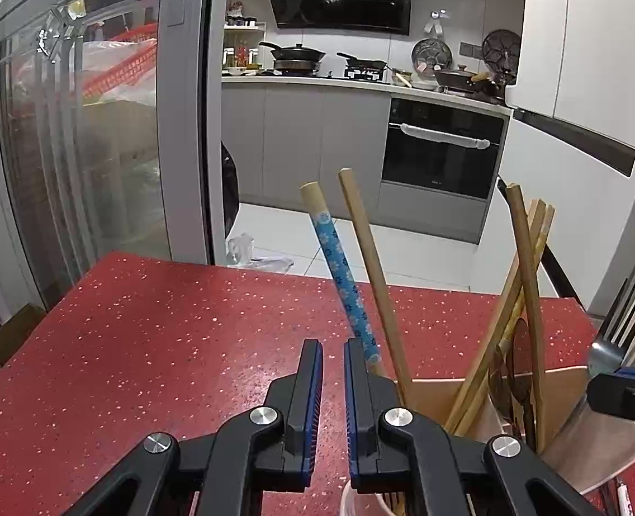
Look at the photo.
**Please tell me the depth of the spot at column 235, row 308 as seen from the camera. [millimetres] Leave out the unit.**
404

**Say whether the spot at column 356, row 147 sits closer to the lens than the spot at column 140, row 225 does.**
no

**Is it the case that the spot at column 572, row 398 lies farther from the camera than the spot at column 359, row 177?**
no

